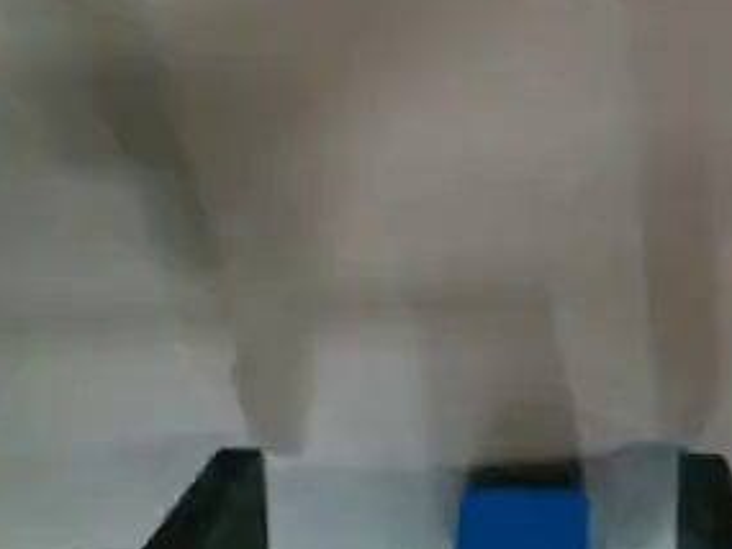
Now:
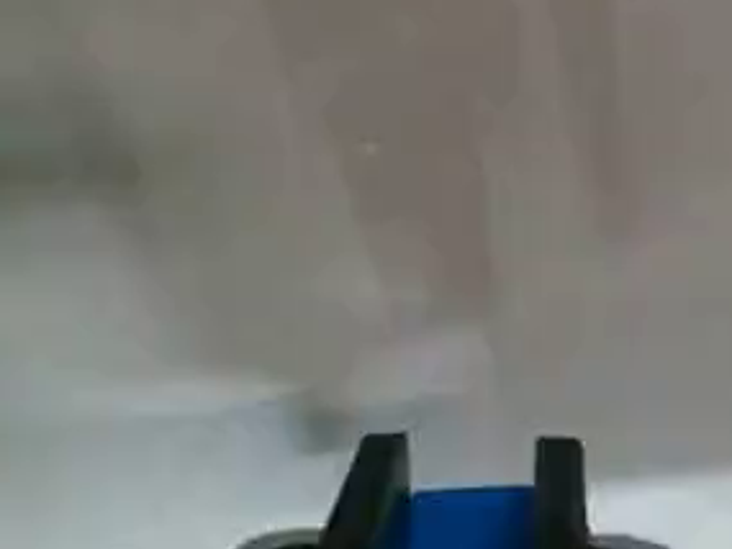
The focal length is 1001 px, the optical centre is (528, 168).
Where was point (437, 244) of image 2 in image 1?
[642, 292]
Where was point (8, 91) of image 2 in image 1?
[148, 85]
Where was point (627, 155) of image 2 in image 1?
out of view
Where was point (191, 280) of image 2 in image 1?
[341, 321]
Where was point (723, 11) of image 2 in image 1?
out of view
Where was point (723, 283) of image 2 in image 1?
out of view
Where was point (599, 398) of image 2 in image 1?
out of view
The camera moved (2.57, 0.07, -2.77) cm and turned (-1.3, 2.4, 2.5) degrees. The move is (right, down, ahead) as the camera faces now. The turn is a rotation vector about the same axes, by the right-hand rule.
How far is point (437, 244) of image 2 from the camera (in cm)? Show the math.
In image 1: (642, 292)
Lens distortion: small
Corrected for the turn = (642, 292) rotated by (1.3, -2.4, -2.5) degrees = (604, 264)
Disparity in x = 604 − 437 = 167 px
Pixels from centre = 604 − 528 = 76 px
Depth = (focal length × move right − pixels from centre × move ahead) ÷ disparity = (1001 × 2.57 − 76 × (-2.77)) ÷ 167 = (2572.57 − (-210.52)) ÷ 167 = 2783.09 ÷ 167 = 16.7 cm
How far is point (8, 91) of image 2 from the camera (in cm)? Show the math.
In image 1: (148, 85)
Lens distortion: small
Corrected for the turn = (148, 85) rotated by (1.3, -2.4, -2.5) degrees = (95, 78)
Disparity in x = 95 − 8 = 87 px
Pixels from centre = 95 − 528 = -433 px
Depth = (focal length × move right − pixels from centre × move ahead) ÷ disparity = (1001 × 2.57 − (-433) × (-2.77)) ÷ 87 = (2572.57 − 1199.41) ÷ 87 = 1373.16 ÷ 87 = 15.8 cm
